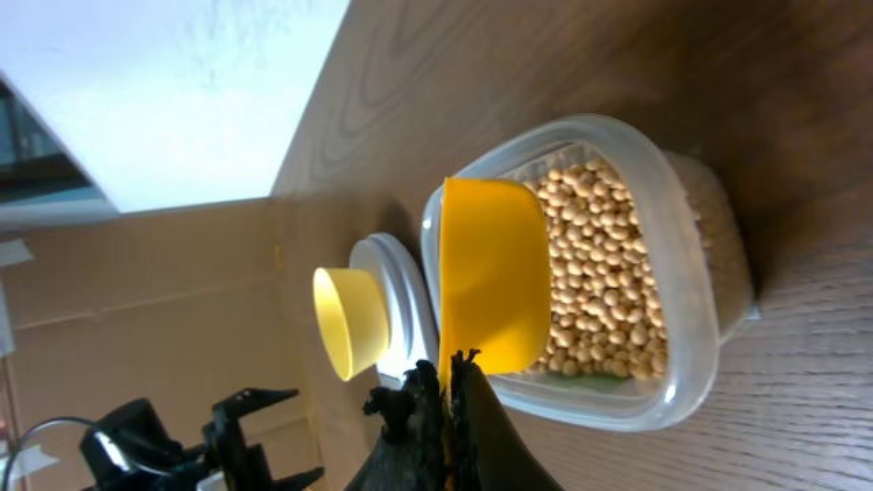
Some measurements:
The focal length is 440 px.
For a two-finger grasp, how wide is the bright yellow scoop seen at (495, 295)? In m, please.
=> 0.031 meters
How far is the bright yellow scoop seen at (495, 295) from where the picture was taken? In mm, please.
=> 118 millimeters
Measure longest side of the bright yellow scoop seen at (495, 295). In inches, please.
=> 2.2 inches
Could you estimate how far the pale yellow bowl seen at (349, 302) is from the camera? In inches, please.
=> 16.6 inches
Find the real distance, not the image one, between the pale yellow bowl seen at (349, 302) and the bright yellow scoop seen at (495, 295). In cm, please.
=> 32.0 centimeters
